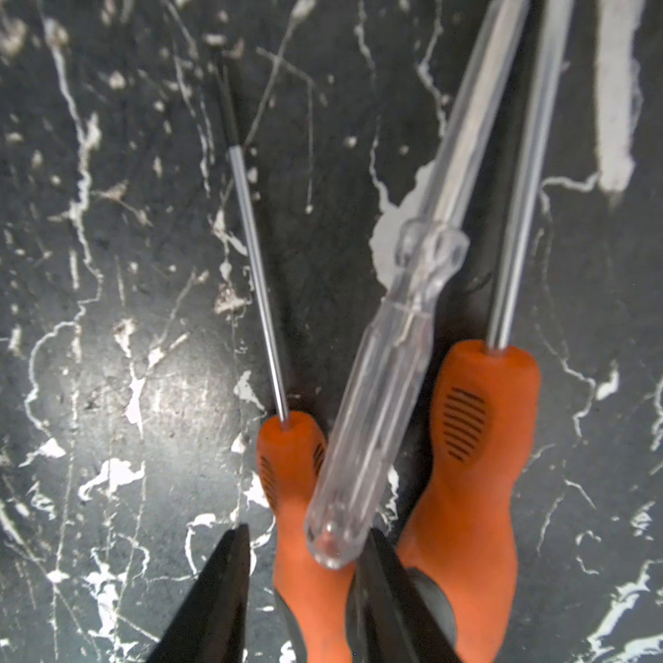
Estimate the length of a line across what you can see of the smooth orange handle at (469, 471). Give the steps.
Physical size: about 6.0 cm
Endpoints: (451, 606), (486, 348)
Apparent size = sqrt((486 - 451)^2 + (606 - 348)^2) = 260 px
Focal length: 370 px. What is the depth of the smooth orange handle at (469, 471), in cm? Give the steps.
Distance from the camera = focal length * physical size / apparent size = 370 * 6.0 / 260 = 8.5 cm
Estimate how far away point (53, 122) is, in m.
0.073
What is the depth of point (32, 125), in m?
0.073
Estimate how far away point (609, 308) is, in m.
0.092
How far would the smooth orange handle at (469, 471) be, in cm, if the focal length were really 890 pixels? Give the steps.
Distance from the camera = focal length * physical size / apparent size = 890 * 6.0 / 260 = 20.5 cm
